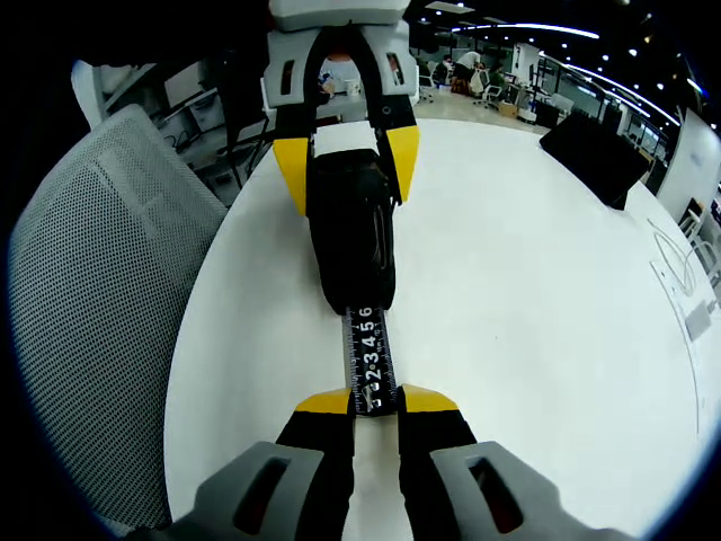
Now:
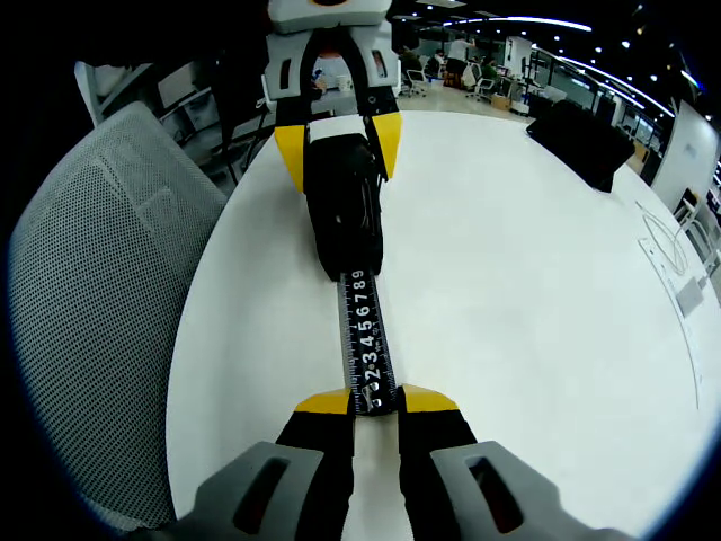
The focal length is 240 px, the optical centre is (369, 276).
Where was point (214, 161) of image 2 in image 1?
[220, 163]
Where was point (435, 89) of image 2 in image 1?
[442, 95]
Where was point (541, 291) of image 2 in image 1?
[555, 320]
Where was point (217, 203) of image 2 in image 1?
[216, 214]
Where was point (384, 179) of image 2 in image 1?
[398, 203]
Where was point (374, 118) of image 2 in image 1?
[388, 132]
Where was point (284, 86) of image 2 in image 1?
[285, 91]
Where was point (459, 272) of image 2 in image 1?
[473, 301]
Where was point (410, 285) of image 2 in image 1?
[421, 315]
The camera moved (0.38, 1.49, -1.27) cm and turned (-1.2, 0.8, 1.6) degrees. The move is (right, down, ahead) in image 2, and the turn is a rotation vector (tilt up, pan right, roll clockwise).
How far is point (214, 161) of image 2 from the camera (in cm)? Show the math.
Match in image 1: (220, 163)
Lens distortion: too large to triangulate
Depth by eye ≈ 111.4 cm
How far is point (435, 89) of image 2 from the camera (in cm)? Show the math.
Match in image 1: (442, 95)
Lens distortion: too large to triangulate
Depth by eye ≈ 357.2 cm
